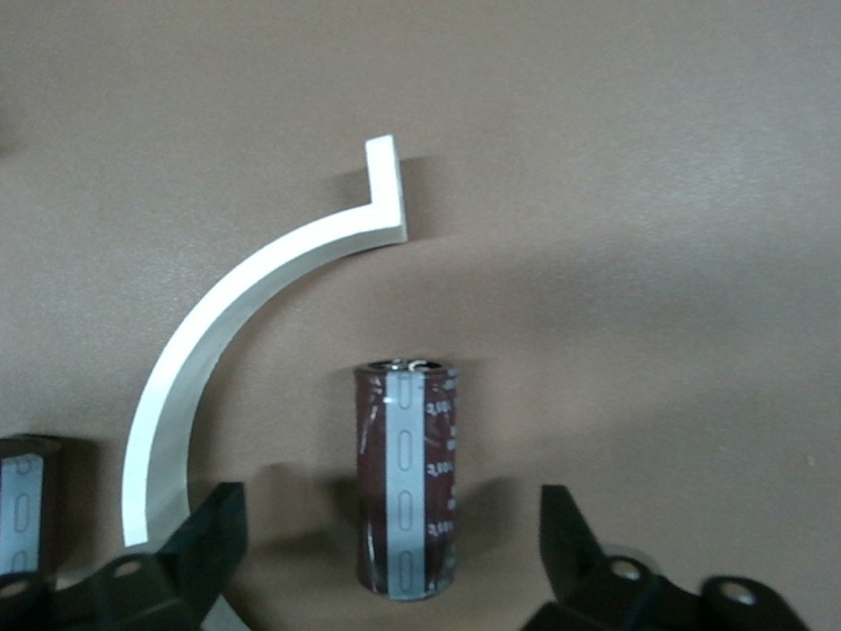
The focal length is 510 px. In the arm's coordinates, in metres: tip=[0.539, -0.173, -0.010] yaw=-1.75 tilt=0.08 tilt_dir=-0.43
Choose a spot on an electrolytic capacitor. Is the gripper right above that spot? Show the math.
Electrolytic capacitor: pixel (408, 480)
Spot straight below the gripper: (392, 513)
Offset right in the image: about 0.006 m
Offset up in the image: about 0.021 m
Image right, in the arm's axes = (cos(yaw), sin(yaw)) = (cos(-1.75), sin(-1.75)) = (-0.178, -0.984)
Image up, in the arm's axes = (-sin(yaw), cos(yaw)) = (0.984, -0.178)
Move = offset right * image right + offset up * image up = 0.006 * (-0.178, -0.984) + 0.021 * (0.984, -0.178) = (0.020, -0.010) m
New position = tip + move = (0.539, -0.173) + (0.020, -0.010) = (0.559, -0.183) m
Length of the move = sqrt(0.020^2 + (-0.010)^2) = 0.022 m
Lined up (within 0.02 m)? 0.022 >= 0.02, so no
